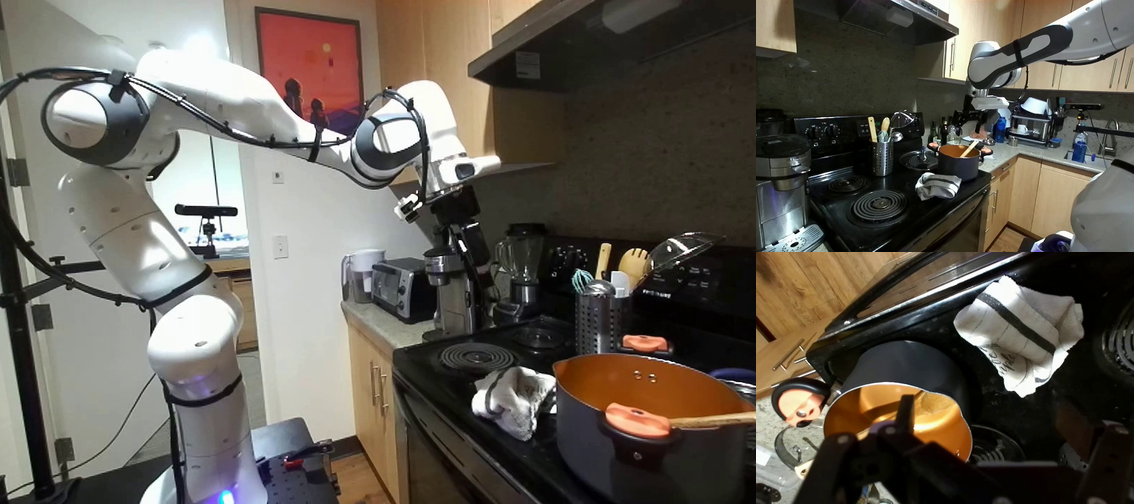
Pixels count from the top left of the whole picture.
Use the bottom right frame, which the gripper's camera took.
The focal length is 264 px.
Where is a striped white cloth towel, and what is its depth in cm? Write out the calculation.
Position in the image: (1023, 344)
Opposite edges: (989, 359), (1059, 296)
Size in pixels = sqrt((1059 - 989)**2 + (359 - 296)**2) = 94 px
Physical size ~ 13.3 cm
Depth = focal length * physical size / size in pixels = 264 * 13.3 / 94 = 37.4 cm
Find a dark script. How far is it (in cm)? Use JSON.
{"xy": [1004, 359], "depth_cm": 41.4}
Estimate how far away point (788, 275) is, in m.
1.352
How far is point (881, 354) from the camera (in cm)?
39.8
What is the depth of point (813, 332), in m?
1.170
